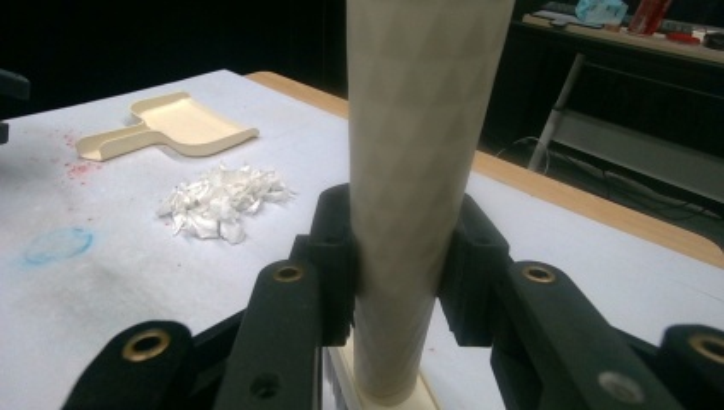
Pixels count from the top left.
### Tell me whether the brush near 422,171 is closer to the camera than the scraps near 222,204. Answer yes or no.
Yes.

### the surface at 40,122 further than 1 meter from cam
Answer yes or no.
No.

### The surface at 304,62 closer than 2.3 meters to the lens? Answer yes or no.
Yes.

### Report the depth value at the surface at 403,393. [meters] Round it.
That's 0.14 meters.

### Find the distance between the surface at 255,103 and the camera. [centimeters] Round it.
The depth is 60 centimeters.

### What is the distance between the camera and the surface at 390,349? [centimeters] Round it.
11 centimeters or so.

